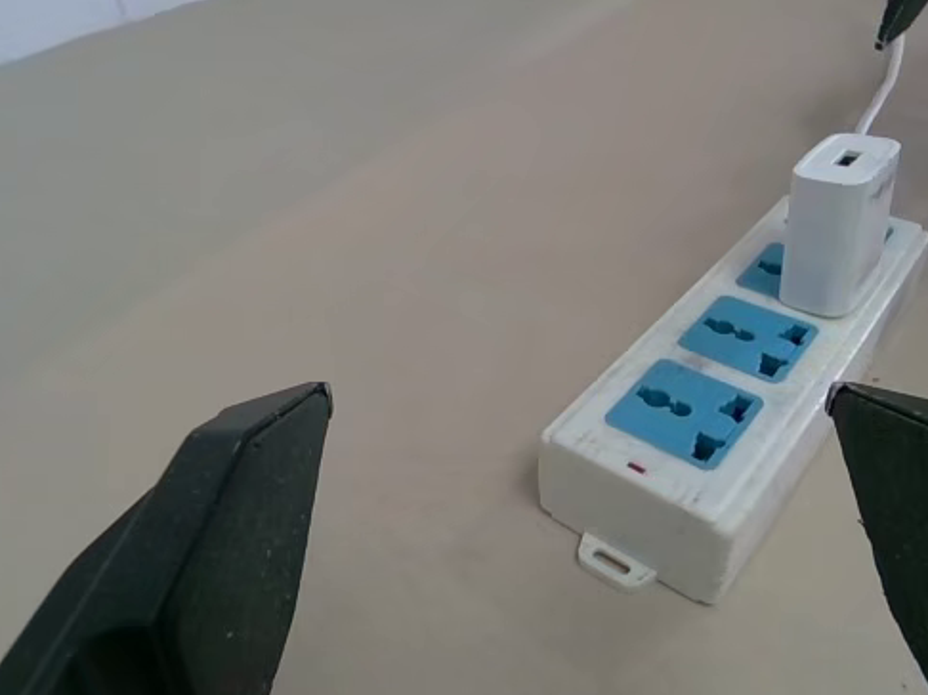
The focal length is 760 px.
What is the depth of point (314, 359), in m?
0.27
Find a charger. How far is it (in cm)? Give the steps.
Position in the image: (846, 174)
Endpoints: (822, 316), (851, 133)
Size in the image = sqrt((851 - 822)^2 + (316 - 133)^2) = 185 px
Physical size: about 5.6 cm
Depth = focal length * physical size / size in the image = 760 * 5.6 / 185 = 23.0 cm
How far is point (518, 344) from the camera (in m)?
0.28
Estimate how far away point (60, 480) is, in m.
0.23
